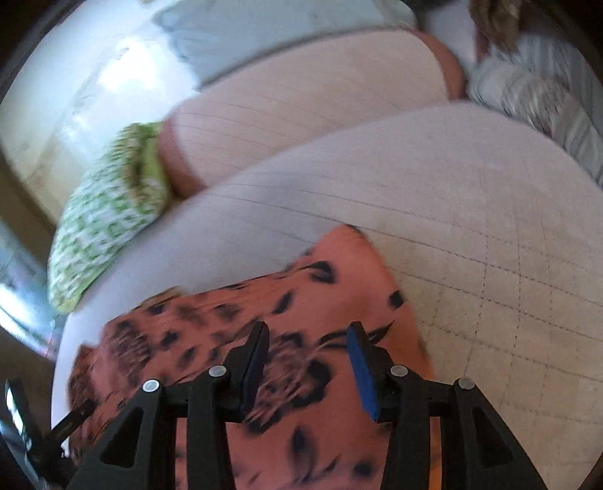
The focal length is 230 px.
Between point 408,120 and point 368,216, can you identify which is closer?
point 368,216

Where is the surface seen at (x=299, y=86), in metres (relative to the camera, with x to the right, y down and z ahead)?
(-0.012, -0.349, 0.356)

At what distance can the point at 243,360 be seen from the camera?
8.4 centimetres

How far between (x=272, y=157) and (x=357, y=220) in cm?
27.1

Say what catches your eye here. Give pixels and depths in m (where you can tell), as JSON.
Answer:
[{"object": "pink pillow", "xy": [302, 113], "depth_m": 0.385}, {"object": "striped grey cloth", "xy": [547, 98]}]

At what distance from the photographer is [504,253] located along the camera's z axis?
0.455 ft

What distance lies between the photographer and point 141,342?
0.556 ft

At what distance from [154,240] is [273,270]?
32.2 centimetres

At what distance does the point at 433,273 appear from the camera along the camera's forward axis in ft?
0.52

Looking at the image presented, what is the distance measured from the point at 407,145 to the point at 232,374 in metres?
0.33

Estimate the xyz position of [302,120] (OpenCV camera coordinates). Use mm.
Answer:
(-8, -284, 393)

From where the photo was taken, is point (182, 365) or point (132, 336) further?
point (132, 336)

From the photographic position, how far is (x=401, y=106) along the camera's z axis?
37.1 centimetres

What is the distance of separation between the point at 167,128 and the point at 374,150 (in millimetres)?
480

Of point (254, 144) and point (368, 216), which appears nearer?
point (368, 216)

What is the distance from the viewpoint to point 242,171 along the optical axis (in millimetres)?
412

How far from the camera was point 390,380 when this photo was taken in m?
0.07

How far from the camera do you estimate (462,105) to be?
0.31 meters
